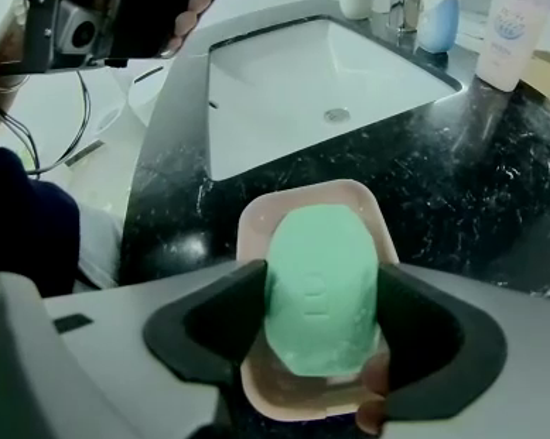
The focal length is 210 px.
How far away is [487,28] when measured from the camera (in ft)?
0.310

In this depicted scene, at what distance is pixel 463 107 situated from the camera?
13.7cm

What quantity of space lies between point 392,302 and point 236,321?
7.1 cm

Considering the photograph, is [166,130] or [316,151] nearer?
[316,151]

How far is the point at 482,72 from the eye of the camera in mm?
133

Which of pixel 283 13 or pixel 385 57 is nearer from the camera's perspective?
pixel 385 57

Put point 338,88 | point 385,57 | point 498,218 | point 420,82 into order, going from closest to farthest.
point 498,218 < point 420,82 < point 385,57 < point 338,88

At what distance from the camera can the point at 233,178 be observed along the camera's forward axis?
0.180 meters

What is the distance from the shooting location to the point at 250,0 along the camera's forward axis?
790mm

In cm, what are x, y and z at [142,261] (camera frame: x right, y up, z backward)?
(-10.7, -3.8, -17.0)

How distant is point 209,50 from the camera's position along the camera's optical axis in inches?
14.69

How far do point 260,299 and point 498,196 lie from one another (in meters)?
0.171

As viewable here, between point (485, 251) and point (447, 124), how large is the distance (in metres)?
0.119

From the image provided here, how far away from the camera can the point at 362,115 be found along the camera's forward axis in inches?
13.40

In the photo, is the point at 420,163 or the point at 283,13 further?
the point at 283,13

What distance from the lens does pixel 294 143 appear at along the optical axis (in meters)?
0.377

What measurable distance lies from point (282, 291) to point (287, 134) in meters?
0.335

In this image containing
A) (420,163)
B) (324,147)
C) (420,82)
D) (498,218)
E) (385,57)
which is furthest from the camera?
(385,57)

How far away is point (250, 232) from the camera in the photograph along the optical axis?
14.0 centimetres

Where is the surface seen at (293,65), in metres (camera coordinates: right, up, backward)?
(0.029, 0.361, -0.417)

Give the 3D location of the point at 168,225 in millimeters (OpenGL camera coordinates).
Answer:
(-87, -7, -178)

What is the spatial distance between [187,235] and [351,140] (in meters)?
0.152

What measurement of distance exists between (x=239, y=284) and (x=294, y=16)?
61.3 centimetres
